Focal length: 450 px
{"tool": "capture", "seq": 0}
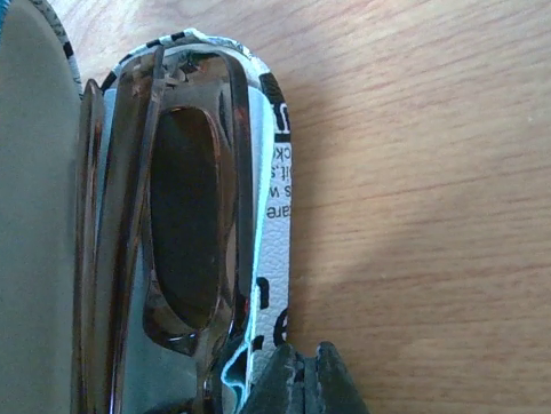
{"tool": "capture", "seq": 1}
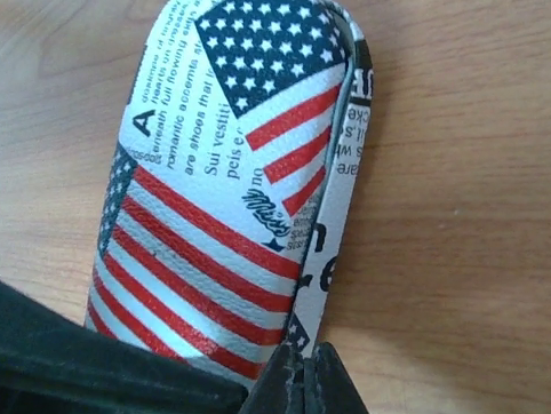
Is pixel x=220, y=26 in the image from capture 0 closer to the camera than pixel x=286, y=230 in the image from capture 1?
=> no
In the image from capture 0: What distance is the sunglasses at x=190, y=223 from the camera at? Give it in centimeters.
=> 10.5
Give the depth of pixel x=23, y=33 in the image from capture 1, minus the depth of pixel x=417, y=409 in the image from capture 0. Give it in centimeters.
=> 19.7
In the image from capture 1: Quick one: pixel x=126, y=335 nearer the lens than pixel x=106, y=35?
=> yes
